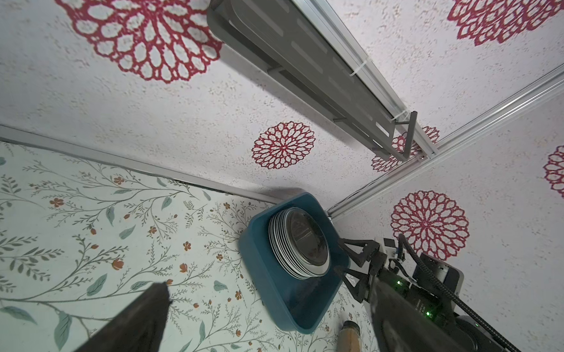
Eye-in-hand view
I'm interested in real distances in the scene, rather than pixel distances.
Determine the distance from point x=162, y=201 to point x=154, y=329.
40.3 cm
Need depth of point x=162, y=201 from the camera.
43.2 cm
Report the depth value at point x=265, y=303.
46.9 cm
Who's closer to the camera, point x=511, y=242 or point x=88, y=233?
point x=88, y=233
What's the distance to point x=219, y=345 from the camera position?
37.4 cm
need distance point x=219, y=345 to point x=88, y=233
27.8 cm
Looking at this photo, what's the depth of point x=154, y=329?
8.1 cm
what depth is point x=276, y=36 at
26.8 cm
